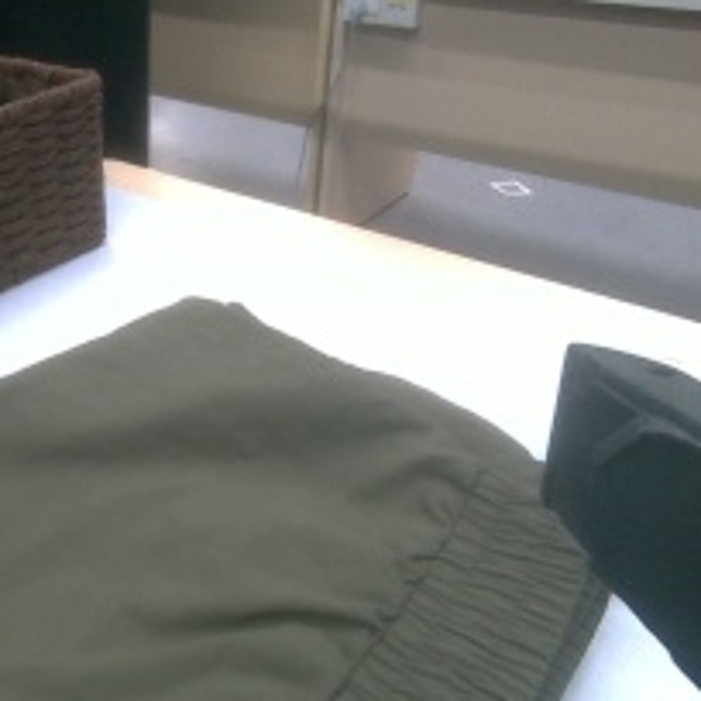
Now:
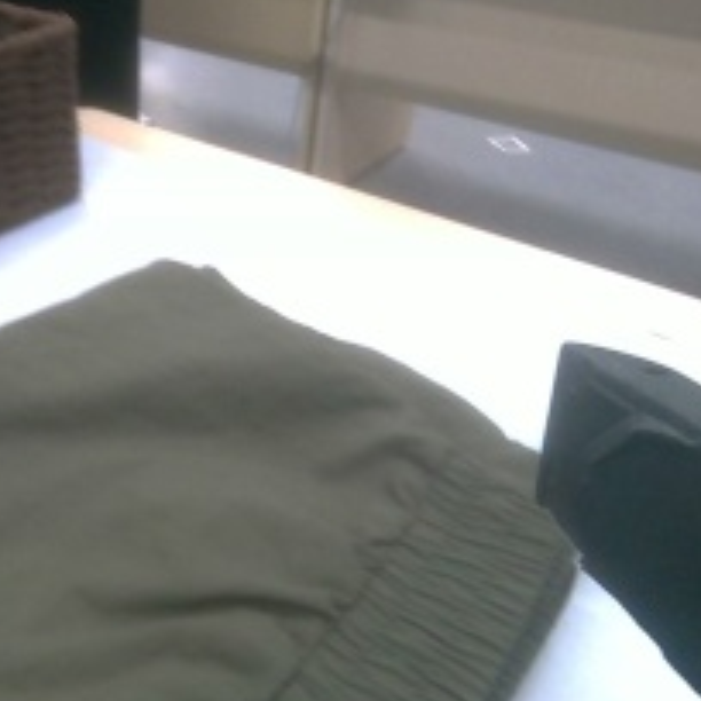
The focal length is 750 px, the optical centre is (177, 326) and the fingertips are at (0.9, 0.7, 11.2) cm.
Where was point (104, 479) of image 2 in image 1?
[146, 504]
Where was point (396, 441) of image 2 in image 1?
[428, 462]
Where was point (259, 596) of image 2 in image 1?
[305, 610]
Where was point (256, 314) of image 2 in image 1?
[283, 345]
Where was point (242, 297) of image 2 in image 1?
[268, 329]
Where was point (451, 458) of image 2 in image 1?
[483, 477]
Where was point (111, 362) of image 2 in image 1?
[147, 393]
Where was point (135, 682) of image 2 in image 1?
[190, 693]
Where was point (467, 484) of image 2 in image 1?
[500, 501]
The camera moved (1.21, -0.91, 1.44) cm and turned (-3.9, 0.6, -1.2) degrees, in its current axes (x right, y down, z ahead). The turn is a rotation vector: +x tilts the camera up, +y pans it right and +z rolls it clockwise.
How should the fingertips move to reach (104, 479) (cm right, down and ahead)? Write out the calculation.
Match in image 1: (146, 504)
Lens distortion: small
Corrected for the turn = (146, 504) rotated by (3.9, -0.6, 1.2) degrees = (135, 450)
Disparity in x = 135 - 104 = 31 px
Pixels from centre = 135 - 177 = -42 px
Depth = (focal length * move right - pixels from centre * move ahead) / disparity = (750 * 1.21 - (-42) * 1.44) / 31 = (907.5 - (-60.48)) / 31 = 967.98 / 31 = 31.2 cm
Right of the camera = (x - centre x) * depth / focal length = (104 - 177) * 31.2 / 750 = -3.0 cm
Down from the camera = (y - centre y) * depth / focal length = (479 - 326) * 31.2 / 750 = 6.4 cm
From the fingertips = (right, down, depth) - fingertips = (-3.0, 6.4, 31.2) - (0.9, 0.7, 11.2) = (-3.9, 5.7, 20.0) cm
Between the fingers? no
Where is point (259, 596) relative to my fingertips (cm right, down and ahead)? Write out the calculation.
Match in image 1: (305, 610)
Lens distortion: small
Corrected for the turn = (305, 610) rotated by (3.9, -0.6, 1.2) degrees = (289, 555)
Disparity in y = 555 - 596 = -41 px
Pixels from centre = 555 - 326 = 229 px
Depth = (focal length * move down - pixels from centre * move ahead) / disparity = (750 * (-0.91) - 229 * 1.44) / (-41) = (-682.5 - 329.76) / (-41) = -1012.26 / (-41) = 24.7 cm
Right of the camera = (x - centre x) * depth / focal length = (259 - 177) * 24.7 / 750 = 2.7 cm
Down from the camera = (y - centre y) * depth / focal length = (596 - 326) * 24.7 / 750 = 8.9 cm
From the fingertips = (right, down, depth) - fingertips = (2.7, 8.9, 24.7) - (0.9, 0.7, 11.2) = (1.8, 8.2, 13.5) cm
Between the fingers? no
